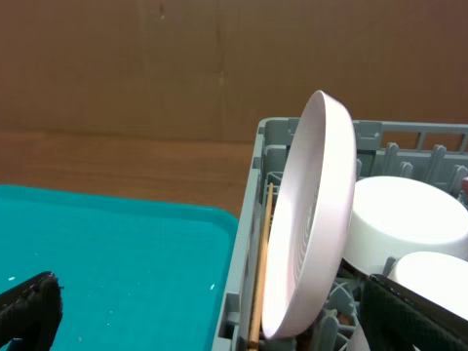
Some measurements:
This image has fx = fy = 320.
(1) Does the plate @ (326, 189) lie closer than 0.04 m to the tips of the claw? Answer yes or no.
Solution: No.
